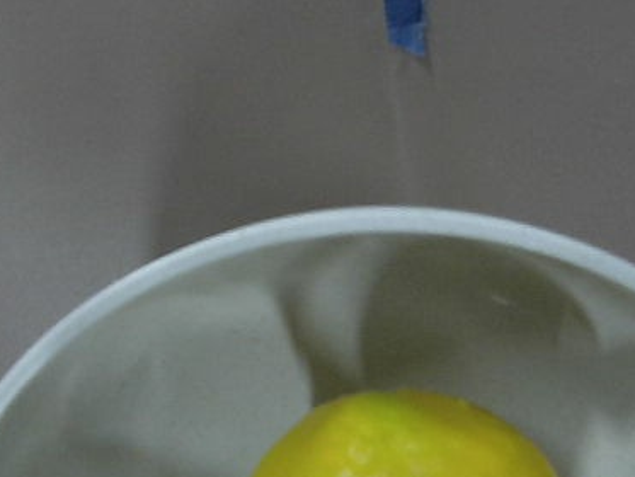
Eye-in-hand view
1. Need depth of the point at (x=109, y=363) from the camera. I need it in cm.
Estimated at 16.2 cm.
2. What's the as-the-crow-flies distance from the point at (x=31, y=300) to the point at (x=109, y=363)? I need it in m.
The distance is about 0.042 m.
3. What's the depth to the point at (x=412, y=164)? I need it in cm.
About 17.9 cm from the camera.
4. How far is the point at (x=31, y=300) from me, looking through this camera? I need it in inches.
About 7.6 in from the camera.
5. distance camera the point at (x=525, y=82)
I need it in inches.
It's about 6.8 in away.
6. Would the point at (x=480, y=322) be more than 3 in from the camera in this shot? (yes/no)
yes
